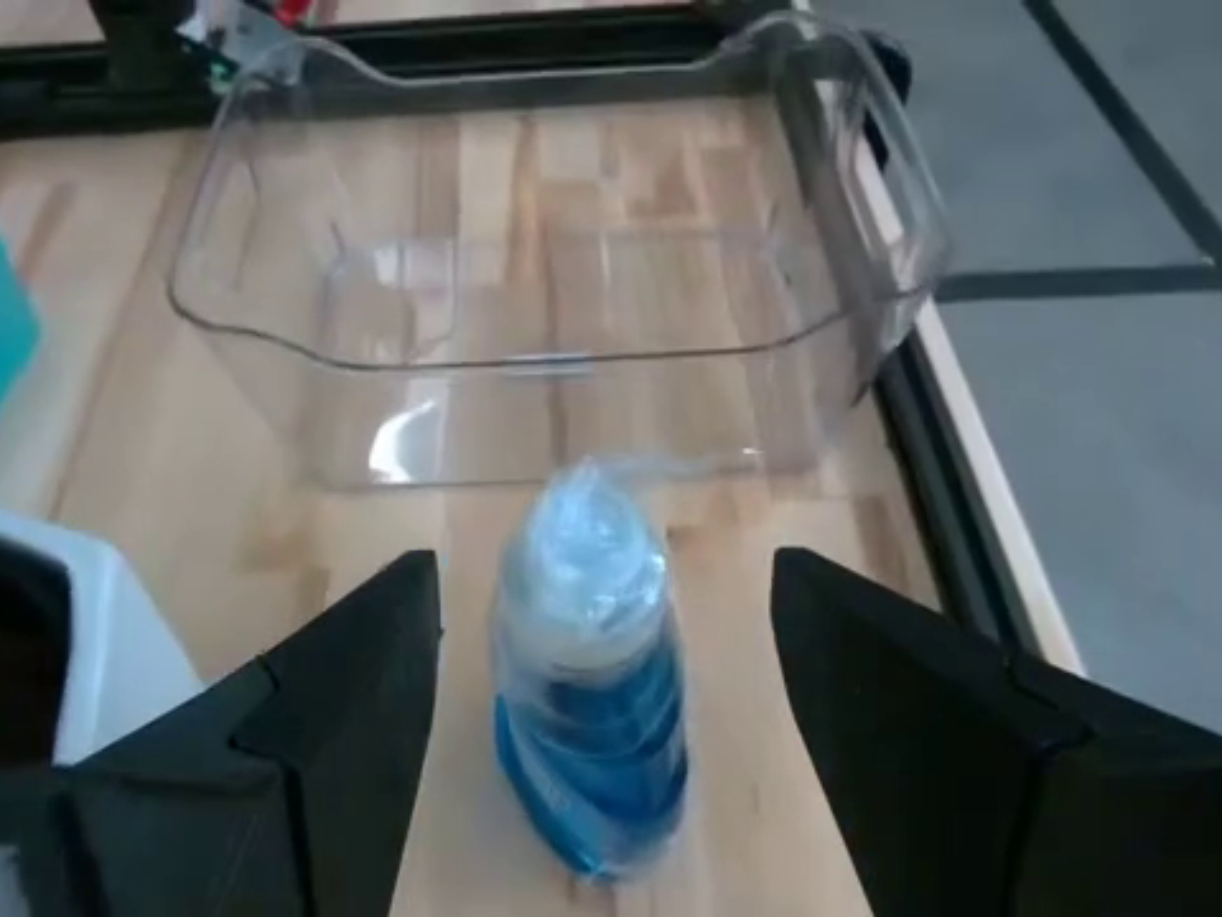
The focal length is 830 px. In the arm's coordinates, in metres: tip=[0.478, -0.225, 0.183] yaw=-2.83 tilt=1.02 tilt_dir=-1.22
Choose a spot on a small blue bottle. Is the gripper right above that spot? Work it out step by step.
Small blue bottle: at (589, 673)
Spot straight below the gripper: (621, 768)
Gap right in the image ≈ -0.006 m
Gap up in the image ≈ 0.008 m
Image right, in the arm's axes = (cos(yaw), sin(yaw)) = (cos(-2.83), sin(-2.83)) = (-0.952, -0.307)
Image up, in the arm's axes = (-sin(yaw), cos(yaw)) = (0.307, -0.952)
Move = gap right × image right + gap up × image up = -0.006 × (-0.952, -0.307) + 0.008 × (0.307, -0.952) = (0.008, -0.006) m
Target = tip + move = (0.478, -0.225) + (0.008, -0.006) = (0.486, -0.231) m
Length of the move = √(0.008² + (-0.006)²) = 0.010 m
Lined up (within 0.02 m)? 0.010 < 0.02, so yes
